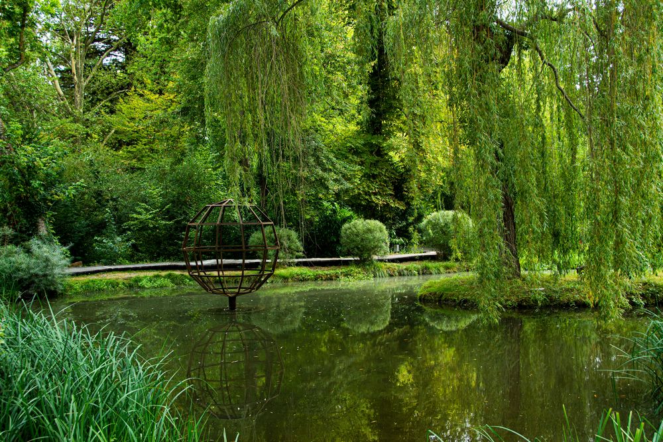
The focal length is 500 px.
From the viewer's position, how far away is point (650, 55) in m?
3.03

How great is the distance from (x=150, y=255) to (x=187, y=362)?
371 inches

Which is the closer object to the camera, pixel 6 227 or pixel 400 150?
pixel 6 227

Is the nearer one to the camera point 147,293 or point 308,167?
point 147,293

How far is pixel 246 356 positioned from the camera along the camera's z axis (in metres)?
5.21

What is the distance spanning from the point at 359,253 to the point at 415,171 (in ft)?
30.6

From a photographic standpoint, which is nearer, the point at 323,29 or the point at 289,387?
the point at 289,387

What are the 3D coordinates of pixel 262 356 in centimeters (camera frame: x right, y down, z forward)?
(-72, 142, 520)

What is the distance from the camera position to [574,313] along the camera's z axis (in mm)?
7414

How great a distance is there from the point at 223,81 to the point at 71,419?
2575 millimetres

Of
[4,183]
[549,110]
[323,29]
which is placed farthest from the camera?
[4,183]

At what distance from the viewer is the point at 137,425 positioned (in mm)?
2494

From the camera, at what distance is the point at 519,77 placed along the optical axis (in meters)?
3.69

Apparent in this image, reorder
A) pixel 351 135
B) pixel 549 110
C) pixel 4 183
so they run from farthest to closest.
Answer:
pixel 351 135, pixel 4 183, pixel 549 110

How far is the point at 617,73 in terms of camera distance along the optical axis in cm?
298

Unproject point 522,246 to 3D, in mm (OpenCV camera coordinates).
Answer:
(1927, 255, 5020)

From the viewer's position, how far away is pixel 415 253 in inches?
607

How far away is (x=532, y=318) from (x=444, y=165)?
3024mm

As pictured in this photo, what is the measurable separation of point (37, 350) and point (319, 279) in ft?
31.7

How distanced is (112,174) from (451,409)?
513 inches

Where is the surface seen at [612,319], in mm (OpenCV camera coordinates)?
(1848, 644, 3260)

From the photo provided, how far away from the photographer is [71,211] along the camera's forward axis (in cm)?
1285

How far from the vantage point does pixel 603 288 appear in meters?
3.04
